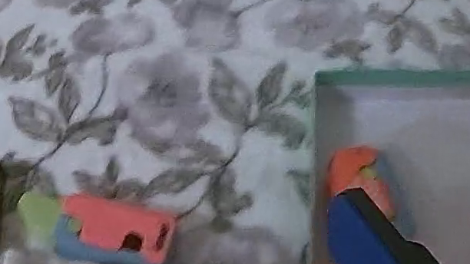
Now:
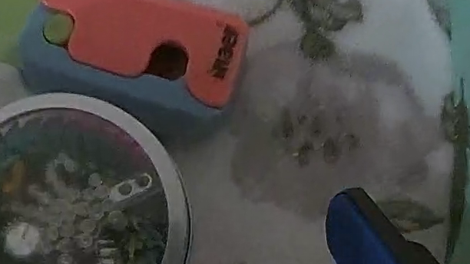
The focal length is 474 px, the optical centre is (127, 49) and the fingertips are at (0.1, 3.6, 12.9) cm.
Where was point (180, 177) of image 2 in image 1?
out of view
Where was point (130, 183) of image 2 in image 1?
out of view
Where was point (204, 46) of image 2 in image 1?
[151, 234]
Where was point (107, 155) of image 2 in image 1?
out of view
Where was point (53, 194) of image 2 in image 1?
out of view
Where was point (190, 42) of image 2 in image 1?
[143, 232]
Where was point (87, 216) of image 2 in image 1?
out of view
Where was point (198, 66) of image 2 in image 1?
[148, 244]
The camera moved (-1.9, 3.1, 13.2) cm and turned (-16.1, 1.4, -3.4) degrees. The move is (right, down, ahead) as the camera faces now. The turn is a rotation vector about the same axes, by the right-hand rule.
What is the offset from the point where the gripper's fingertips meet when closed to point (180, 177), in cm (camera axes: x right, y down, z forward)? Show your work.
In image 1: out of view, so can't triangulate
Depth ≈ 14.3 cm
Right of the camera ≈ 1.7 cm
Down from the camera ≈ 4.0 cm
From the fingertips = (right, down, depth) − fingertips = (1.7, 4.0, 14.3) − (0.1, 3.6, 12.9) = (1.6, 0.4, 1.4) cm
Between the fingers? maybe
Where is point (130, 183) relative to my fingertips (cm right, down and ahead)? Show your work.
In image 1: out of view, so can't triangulate
Depth ≈ 11.8 cm
Right of the camera = (x − centre x) × depth / focal length = (130 − 127) × 11.8 / 474 = 0.1 cm
Down from the camera = (y − centre y) × depth / focal length = (183 − 49) × 11.8 / 474 = 3.3 cm
From the fingertips = (right, down, depth) − fingertips = (0.1, 3.3, 11.8) − (0.1, 3.6, 12.9) = (0.0, -0.3, -1.1) cm
Between the fingers? yes
